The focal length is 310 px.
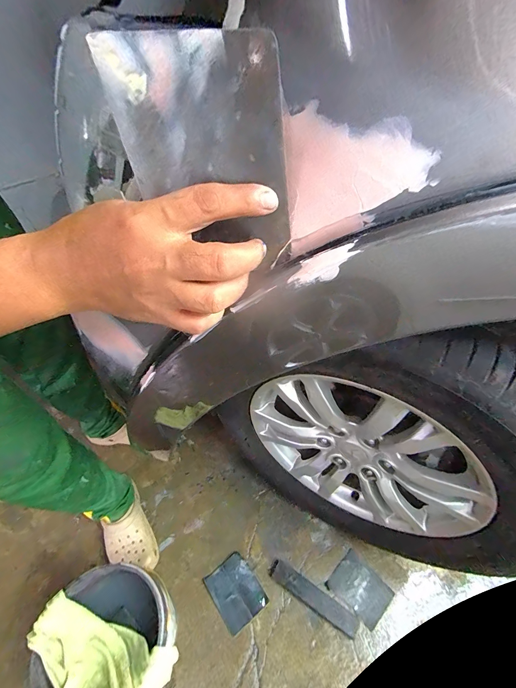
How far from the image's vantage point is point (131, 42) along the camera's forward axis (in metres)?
0.167

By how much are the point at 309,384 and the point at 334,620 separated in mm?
652

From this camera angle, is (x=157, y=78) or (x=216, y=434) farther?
(x=216, y=434)

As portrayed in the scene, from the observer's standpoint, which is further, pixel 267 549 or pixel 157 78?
pixel 267 549

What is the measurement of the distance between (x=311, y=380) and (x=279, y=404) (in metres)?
0.191

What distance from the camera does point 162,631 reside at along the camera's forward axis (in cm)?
55.6

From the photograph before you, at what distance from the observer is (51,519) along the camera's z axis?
3.019 ft

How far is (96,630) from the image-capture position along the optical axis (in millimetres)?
579

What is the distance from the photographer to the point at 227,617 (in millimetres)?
749

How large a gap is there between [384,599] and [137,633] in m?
0.602

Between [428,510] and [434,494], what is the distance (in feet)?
0.510

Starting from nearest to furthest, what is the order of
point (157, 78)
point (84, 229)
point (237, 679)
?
point (157, 78) < point (84, 229) < point (237, 679)

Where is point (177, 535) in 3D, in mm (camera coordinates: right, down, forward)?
(-231, 550, 864)

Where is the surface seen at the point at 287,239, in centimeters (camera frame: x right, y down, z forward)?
(2.2, -7.7, 23.2)

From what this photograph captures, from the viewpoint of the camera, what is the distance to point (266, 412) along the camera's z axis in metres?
0.723

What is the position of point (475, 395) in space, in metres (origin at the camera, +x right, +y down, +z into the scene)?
(0.263, 0.063, 0.368)

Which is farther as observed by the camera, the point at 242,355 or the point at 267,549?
the point at 267,549

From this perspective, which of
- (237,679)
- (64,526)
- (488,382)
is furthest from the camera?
(64,526)

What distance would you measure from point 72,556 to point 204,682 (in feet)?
1.581

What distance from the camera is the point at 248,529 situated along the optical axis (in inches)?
34.66

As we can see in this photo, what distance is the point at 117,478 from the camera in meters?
0.832

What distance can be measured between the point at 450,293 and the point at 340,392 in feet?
1.056

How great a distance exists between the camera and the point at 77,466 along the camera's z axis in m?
0.650
